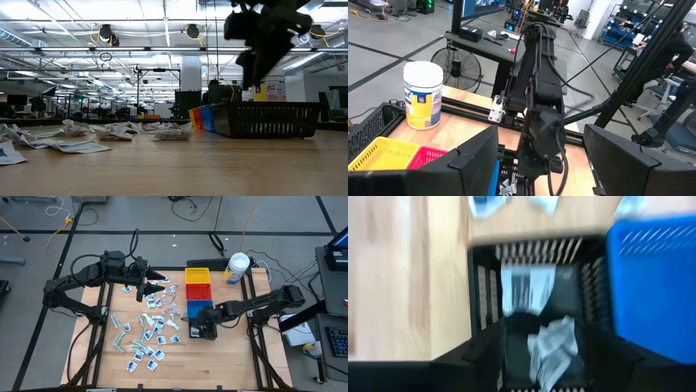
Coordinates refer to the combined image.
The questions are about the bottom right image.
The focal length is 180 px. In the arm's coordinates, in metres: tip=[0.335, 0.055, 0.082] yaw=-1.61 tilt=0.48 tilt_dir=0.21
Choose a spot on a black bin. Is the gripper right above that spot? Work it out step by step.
Black bin: pixel (517, 343)
Where the gripper would land: (541, 320)
Gap right in the picture ≈ -0.026 m
Gap up in the picture ≈ -0.024 m
Picture right, in the arm's axes = (cos(yaw), sin(yaw)) = (cos(-1.61), sin(-1.61)) = (-0.039, -0.999)
Picture up, in the arm's axes = (-sin(yaw), cos(yaw)) = (0.999, -0.039)
Move = gap right × picture right + gap up × picture up = -0.026 × (-0.039, -0.999) + (-0.024) × (0.999, -0.039) = (-0.023, 0.027) m
Target = tip + move = (0.335, 0.055) + (-0.023, 0.027) = (0.312, 0.082) m
Length of the move = √((-0.023)² + 0.027²) = 0.035 m
Lined up (within 0.02 m)? 0.035 ≥ 0.02, so no
